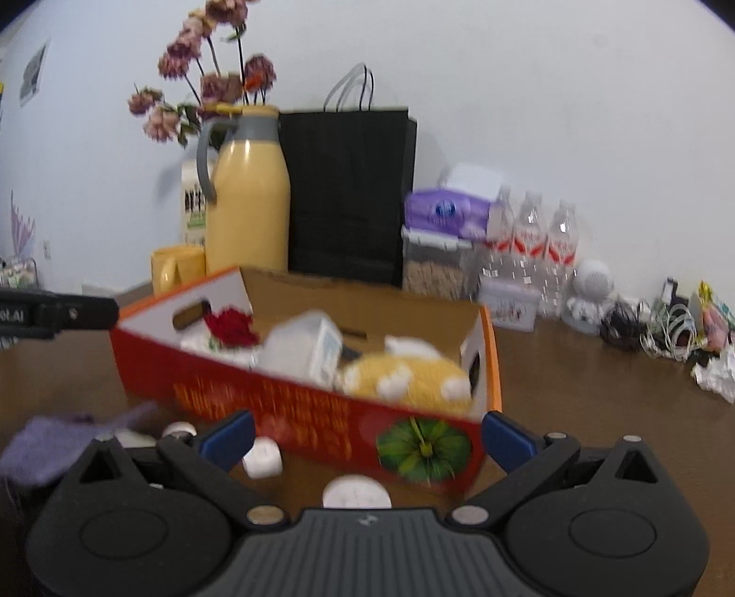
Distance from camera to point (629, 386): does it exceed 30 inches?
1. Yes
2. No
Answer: 2
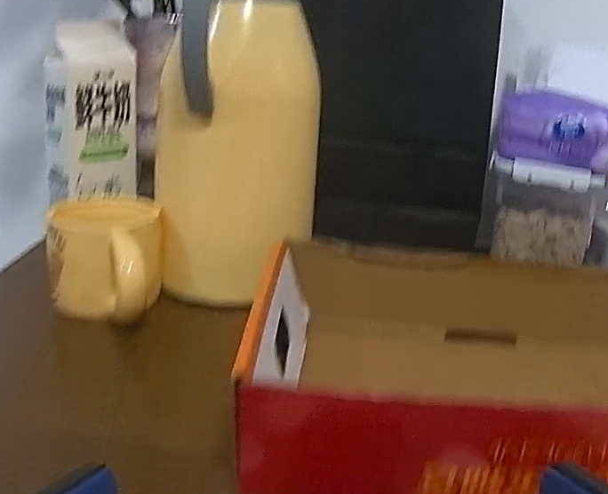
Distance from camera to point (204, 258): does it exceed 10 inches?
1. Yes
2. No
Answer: 1
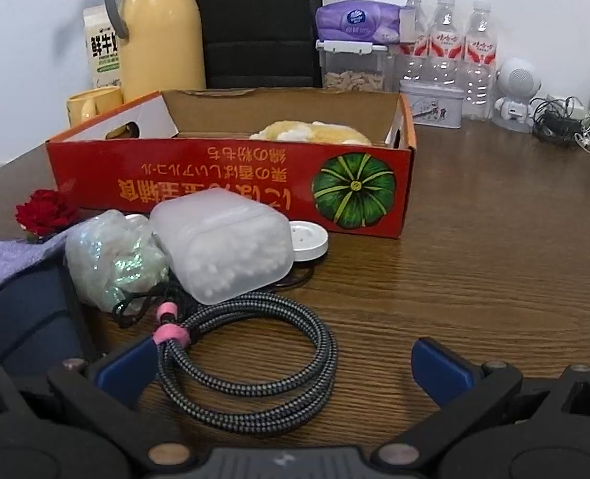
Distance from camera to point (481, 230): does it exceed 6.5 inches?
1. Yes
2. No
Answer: 1
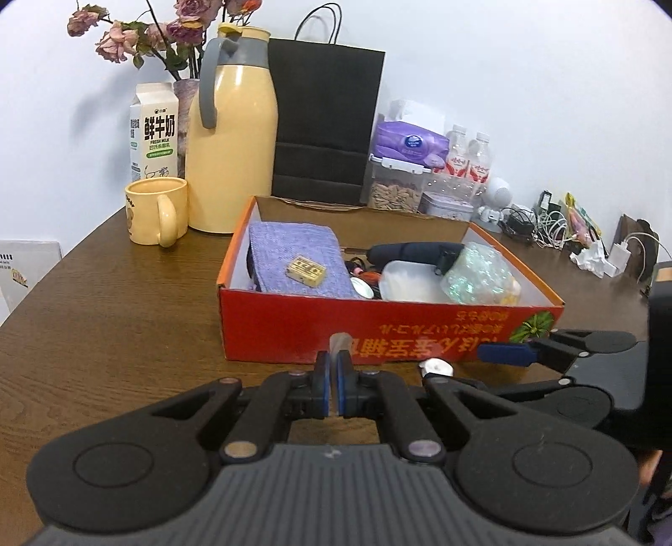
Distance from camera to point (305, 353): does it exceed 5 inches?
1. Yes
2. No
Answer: 1
